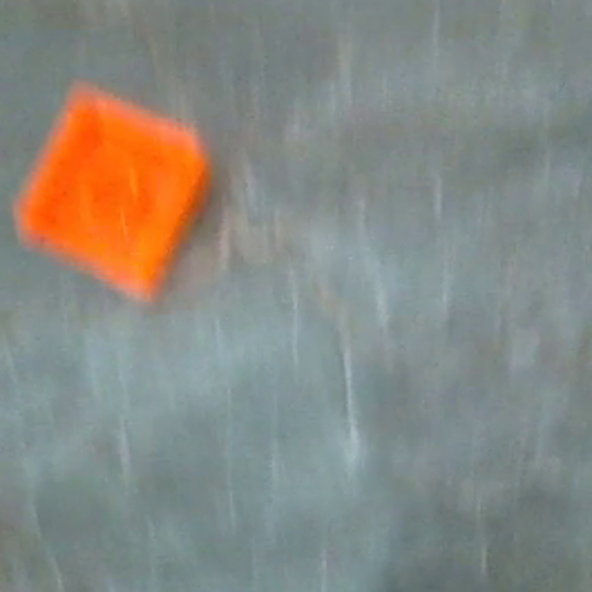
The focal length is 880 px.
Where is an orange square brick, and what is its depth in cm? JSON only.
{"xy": [112, 191], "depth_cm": 18.6}
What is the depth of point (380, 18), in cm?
19.2
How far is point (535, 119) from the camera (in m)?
0.182
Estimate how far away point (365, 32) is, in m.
0.192
